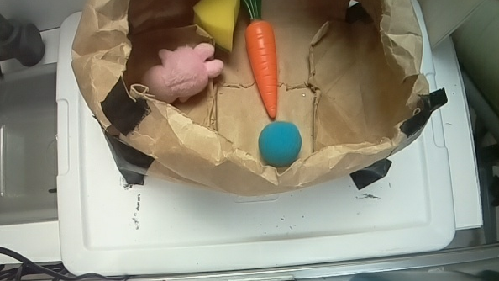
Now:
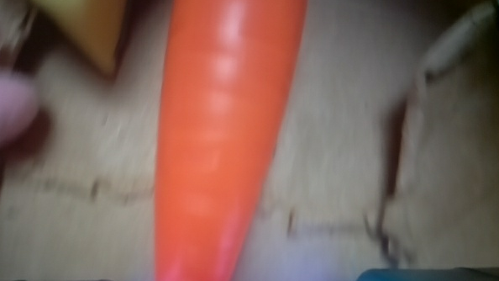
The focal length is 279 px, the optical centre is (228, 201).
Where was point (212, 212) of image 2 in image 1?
[267, 82]
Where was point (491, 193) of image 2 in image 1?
[342, 71]
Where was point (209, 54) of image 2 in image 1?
[262, 50]
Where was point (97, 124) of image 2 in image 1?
[236, 71]
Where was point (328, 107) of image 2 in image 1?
[292, 57]
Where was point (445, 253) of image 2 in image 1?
[329, 88]
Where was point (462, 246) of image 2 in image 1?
[335, 86]
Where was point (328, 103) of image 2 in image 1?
[292, 56]
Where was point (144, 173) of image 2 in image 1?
[249, 80]
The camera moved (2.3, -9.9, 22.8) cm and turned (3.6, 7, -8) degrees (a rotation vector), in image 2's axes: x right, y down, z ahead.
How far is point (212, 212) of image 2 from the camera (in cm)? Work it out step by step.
In image 1: (267, 82)
Lens distortion: small
Corrected for the turn = (267, 82) rotated by (-3.6, -7, 8) degrees = (247, 107)
Parallax in y = 107 - 212 = -105 px
Pixels from centre = 107 - 201 = -94 px
Depth = (focal length × move down - pixels from centre × move ahead) / parallax = (279 × (-9.9) - (-94) × 22.8) / (-105) = (-2762.1 - (-2143.2)) / (-105) = -618.9 / (-105) = 5.9 cm
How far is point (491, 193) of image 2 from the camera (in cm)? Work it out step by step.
In image 1: (342, 71)
Lens distortion: too large to triangulate
Depth by eye ≈ 7.3 cm
